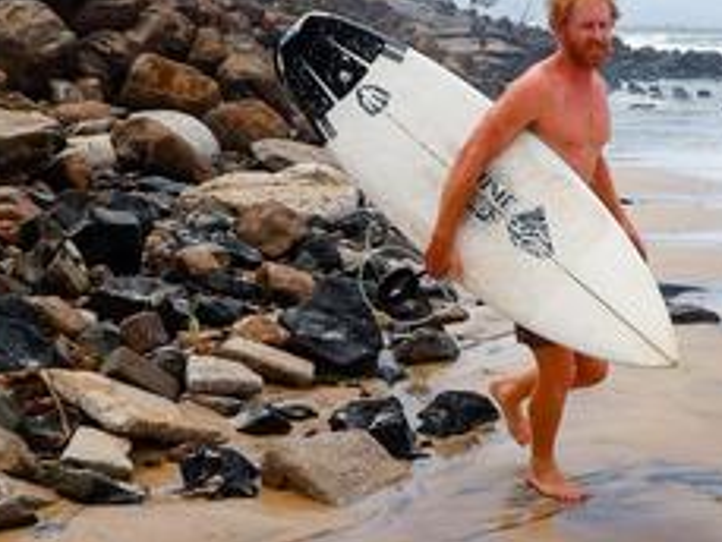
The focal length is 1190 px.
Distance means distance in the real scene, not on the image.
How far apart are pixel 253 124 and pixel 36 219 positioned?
5.46 meters

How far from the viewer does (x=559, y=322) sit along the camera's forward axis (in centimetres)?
425

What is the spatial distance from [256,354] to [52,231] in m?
2.16

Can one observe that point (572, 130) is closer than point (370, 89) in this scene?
Yes

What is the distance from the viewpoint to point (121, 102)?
1383 centimetres

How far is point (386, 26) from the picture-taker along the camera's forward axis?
48308mm

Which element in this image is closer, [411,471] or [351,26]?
[411,471]

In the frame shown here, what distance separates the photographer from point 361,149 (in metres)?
5.78

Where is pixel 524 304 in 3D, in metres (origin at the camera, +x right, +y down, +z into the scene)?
(0.60, 0.12, 4.30)

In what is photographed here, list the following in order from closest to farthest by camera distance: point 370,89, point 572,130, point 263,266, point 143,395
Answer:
point 572,130
point 143,395
point 370,89
point 263,266

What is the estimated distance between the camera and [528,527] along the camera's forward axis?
156 inches

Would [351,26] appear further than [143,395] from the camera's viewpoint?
Yes

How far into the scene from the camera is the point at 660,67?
57266 millimetres

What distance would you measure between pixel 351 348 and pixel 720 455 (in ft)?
6.71

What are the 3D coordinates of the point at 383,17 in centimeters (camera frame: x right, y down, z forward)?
(101, -1053, 5026)

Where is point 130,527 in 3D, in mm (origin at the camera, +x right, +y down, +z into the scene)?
(-753, 852, 4018)

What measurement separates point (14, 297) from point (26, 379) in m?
0.95

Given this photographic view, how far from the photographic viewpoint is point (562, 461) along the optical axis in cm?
478

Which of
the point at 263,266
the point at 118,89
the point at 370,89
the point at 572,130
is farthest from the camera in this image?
the point at 118,89

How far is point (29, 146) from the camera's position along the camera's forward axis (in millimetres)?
9974

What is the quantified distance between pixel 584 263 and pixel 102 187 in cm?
627

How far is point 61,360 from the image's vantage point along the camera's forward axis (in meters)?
5.54

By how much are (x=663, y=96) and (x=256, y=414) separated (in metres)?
36.5
